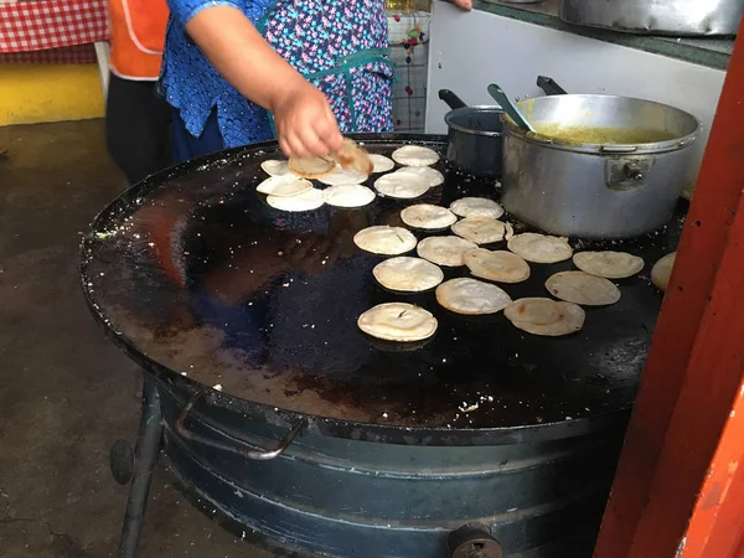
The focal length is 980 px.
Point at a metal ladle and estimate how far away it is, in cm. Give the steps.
Location: (509, 107)
Opposite edges: (490, 84), (532, 132)
Size in the image = √((532 − 490)² + (132 − 84)²) = 64 px
Real size ≈ 10.6 cm
Distance from the camera = focal length × real size ÷ size in the image = 980 × 10.6 ÷ 64 = 162.3 cm
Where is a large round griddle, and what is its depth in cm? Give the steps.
Location: (305, 314)
Opposite edges: (82, 249), (633, 383)
Size in the image = √((633 − 82)² + (383 − 249)²) = 567 px
Real size ≈ 83.5 cm
Distance from the camera = focal length × real size ÷ size in the image = 980 × 83.5 ÷ 567 = 144.3 cm
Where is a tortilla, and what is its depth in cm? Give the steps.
Location: (546, 316)
Opposite edges: (504, 311), (583, 320)
Size in the image = √((583 − 504)² + (320 − 311)²) = 80 px
Real size ≈ 11.9 cm
Distance from the camera = focal length × real size ÷ size in the image = 980 × 11.9 ÷ 80 = 145.8 cm
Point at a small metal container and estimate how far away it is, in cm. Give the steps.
Location: (595, 169)
Opposite edges: (504, 174), (690, 159)
Size in the image = √((690 − 504)² + (174 − 159)²) = 187 px
Real size ≈ 30.4 cm
Distance from the camera = focal length × real size ÷ size in the image = 980 × 30.4 ÷ 187 = 159.3 cm
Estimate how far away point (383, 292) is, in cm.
155.3
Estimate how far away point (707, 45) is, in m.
1.748
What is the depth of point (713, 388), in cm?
107.7
